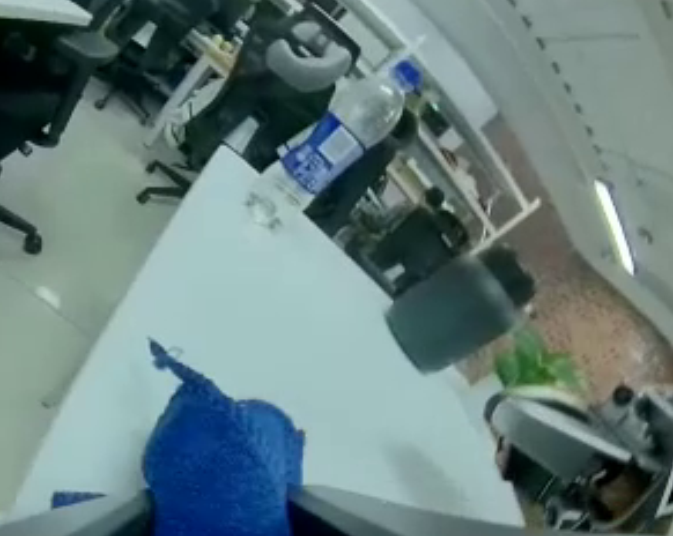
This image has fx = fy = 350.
Out of the spot at (193, 285) and the bunched blue cloth at (223, 534), closest to the camera is the bunched blue cloth at (223, 534).
The z-distance from the camera to the spot at (10, 453) is 437 millimeters.
A string stretched from the bunched blue cloth at (223, 534) to the spot at (304, 118) would measure 1575 millimeters.
Looking through the camera, the spot at (304, 118) is about 1476 millimeters away.
From the viewpoint of this photo, the spot at (112, 336) is 140 millimeters away.
